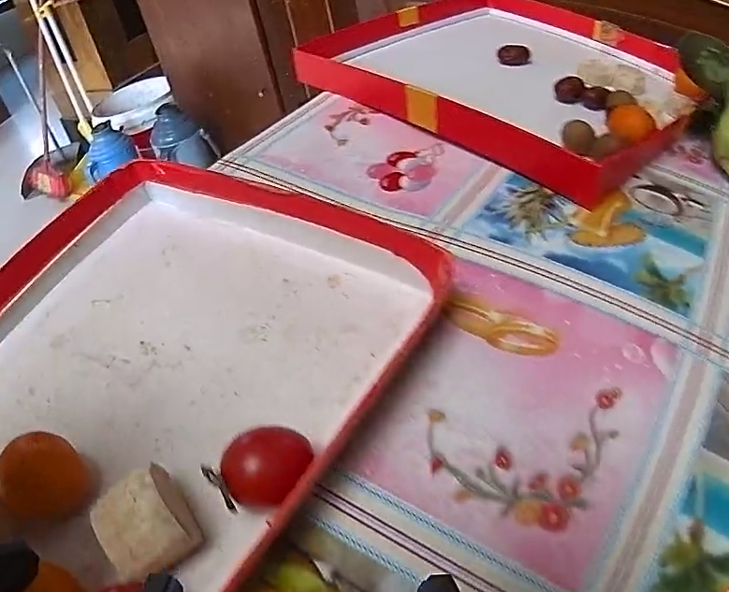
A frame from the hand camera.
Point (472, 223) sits 12.0 inches from the camera.
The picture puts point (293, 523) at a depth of 7.5 inches.
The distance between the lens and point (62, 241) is 11.3 inches.
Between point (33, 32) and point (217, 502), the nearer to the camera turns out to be point (217, 502).
